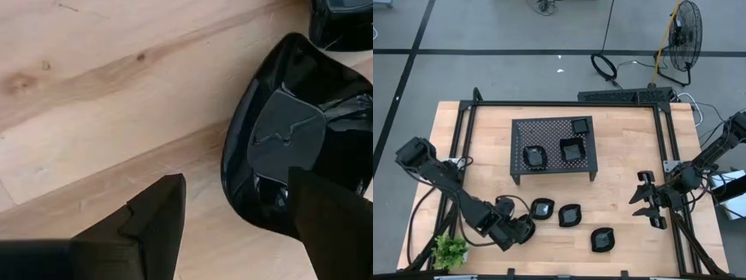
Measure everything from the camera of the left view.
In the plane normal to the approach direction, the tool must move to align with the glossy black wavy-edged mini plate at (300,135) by 37 millimetres right and 4 millimetres up.
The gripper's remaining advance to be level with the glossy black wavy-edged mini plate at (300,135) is 37 millimetres.
